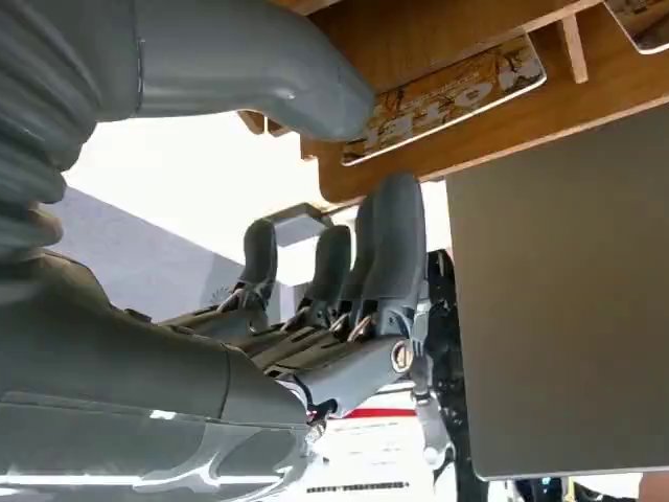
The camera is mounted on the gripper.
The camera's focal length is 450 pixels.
Estimate the camera's range to point (653, 446). No need to be exact. Say it as you would aloud. One hundred eighty-two millimetres.
Along the viewing direction, how far away is point (584, 267)? No need to be exact. Say it as you would aloud. Two hundred thirty-nine millimetres.
What is the distance between the camera and point (479, 273)? No need to be exact. Say it as you would aloud. Two hundred seventy millimetres.
What's the distance to point (594, 58) from the camera position? No need to be exact. Say it as you would aloud. One hundred thirty-four millimetres.
Estimate the distance from the camera to point (581, 270). No need to be exact. Say it as you would aloud. Two hundred thirty-nine millimetres.
